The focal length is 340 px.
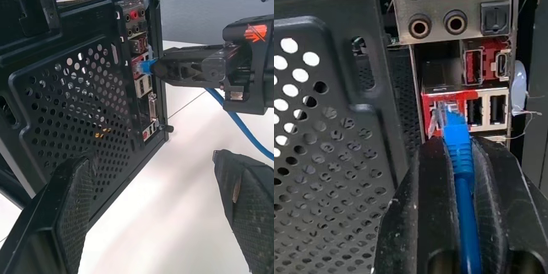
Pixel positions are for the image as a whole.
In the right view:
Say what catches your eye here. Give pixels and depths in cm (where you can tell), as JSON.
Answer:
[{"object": "blue ethernet cable", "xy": [454, 131]}, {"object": "port", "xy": [439, 113], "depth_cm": 12.3}]

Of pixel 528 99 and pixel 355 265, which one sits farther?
pixel 355 265

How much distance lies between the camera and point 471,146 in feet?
0.300

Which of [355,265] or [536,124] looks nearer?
[536,124]

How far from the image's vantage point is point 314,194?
0.148 m

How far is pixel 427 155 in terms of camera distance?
8.2 centimetres

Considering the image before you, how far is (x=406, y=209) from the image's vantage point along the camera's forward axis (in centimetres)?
6.7

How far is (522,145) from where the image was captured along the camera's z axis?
0.138m

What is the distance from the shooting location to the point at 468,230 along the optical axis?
7.4 cm

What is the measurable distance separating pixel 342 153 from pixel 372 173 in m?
0.016

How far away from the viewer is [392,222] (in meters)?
0.066

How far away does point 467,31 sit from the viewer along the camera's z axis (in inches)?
4.18

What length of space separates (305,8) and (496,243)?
83 millimetres

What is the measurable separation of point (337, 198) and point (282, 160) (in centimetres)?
3.0

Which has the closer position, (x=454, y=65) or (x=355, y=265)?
(x=454, y=65)

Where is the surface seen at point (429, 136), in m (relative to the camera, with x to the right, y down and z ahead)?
(0.007, 0.000, 0.131)

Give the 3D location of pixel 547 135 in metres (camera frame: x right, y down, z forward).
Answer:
(0.055, -0.001, 0.133)
